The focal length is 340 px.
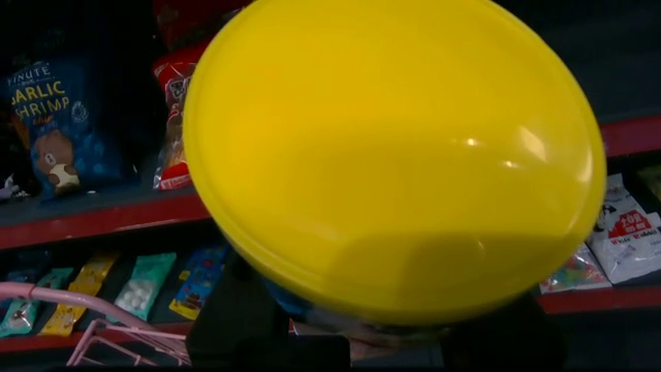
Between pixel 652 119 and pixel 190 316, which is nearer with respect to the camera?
pixel 652 119

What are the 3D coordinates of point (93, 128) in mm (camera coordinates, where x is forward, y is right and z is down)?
(591, -416, -115)

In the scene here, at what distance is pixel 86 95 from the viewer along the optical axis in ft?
1.945

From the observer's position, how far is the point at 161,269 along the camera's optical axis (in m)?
0.985

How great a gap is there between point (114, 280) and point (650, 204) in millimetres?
1383

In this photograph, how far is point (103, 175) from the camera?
589mm

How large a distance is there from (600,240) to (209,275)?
2.976ft

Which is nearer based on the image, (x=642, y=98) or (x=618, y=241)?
(x=642, y=98)

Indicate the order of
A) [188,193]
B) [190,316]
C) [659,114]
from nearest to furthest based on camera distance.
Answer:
[659,114], [188,193], [190,316]

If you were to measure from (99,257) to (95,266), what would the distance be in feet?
0.092

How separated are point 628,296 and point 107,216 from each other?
0.966 meters

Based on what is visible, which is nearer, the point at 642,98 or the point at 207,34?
the point at 642,98

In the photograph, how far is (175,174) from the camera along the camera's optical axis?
53.6cm

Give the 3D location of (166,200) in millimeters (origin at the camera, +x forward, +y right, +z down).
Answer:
(534, -258, 12)

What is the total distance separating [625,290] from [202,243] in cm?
100.6

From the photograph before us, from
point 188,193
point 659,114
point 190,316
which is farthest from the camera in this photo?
point 190,316

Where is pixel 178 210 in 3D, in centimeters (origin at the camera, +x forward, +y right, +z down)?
(53.2, -23.9, 2.7)

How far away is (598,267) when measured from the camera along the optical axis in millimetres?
663

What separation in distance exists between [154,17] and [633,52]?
2.582ft

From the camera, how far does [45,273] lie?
1080 mm

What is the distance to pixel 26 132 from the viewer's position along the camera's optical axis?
65.2cm

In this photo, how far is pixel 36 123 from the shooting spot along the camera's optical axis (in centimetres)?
59.3

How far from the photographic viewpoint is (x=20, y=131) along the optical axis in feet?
2.151
